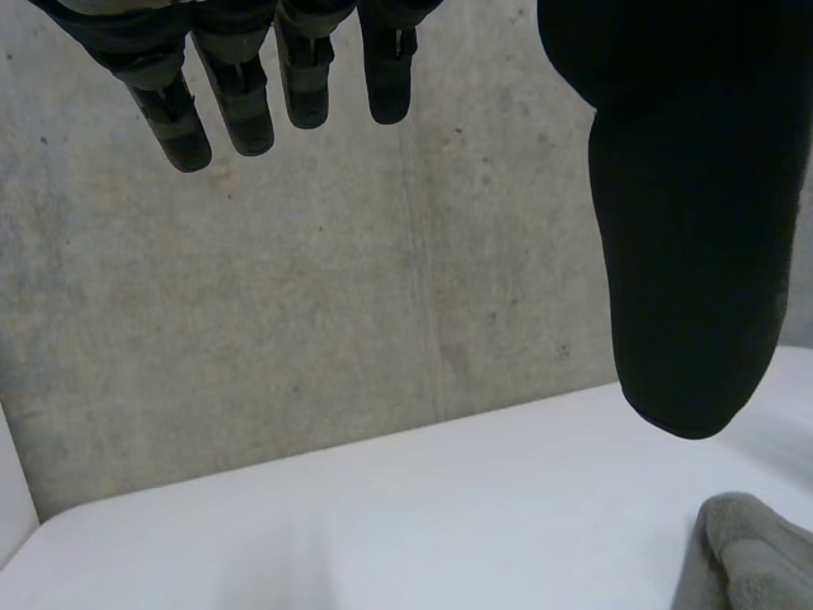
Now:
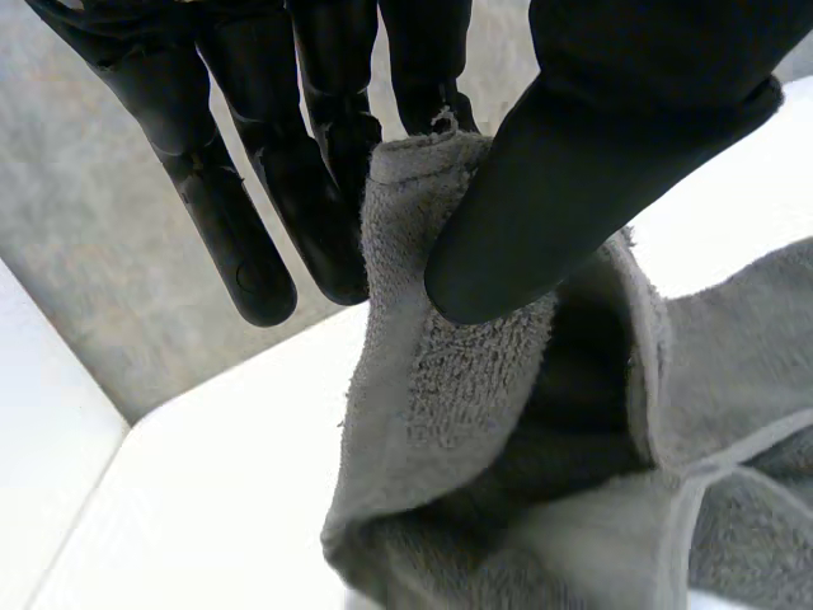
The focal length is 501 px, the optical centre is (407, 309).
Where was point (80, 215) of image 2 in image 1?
[72, 298]
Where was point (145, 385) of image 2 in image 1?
[73, 480]
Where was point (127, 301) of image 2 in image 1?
[87, 392]
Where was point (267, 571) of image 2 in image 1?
out of view
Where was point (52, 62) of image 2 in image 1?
[102, 158]
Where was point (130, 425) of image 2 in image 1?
[40, 518]
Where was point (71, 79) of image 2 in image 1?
[113, 176]
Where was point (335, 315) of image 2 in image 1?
[294, 458]
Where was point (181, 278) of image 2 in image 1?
[150, 383]
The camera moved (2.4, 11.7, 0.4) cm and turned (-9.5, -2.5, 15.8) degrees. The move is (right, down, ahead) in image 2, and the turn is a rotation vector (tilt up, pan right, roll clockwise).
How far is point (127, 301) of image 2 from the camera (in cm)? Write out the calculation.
In image 1: (87, 392)
Lens distortion: small
Without the rotation = (87, 392) rotated by (9.5, 2.5, -15.8) degrees = (146, 385)
Disparity in y = 385 − 301 = 84 px
Pixels from centre = 385 − 309 = 76 px
Depth = (focal length × move down − pixels from centre × move ahead) / disparity = (501 × 11.7 − 76 × 0.4) / 84 = (5861.7 − 30.4) / 84 = 5831.3 / 84 = 69.4 cm
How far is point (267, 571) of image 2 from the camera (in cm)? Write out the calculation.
In image 1: out of view, so can't triangulate
Depth by eye ≈ 34.3 cm
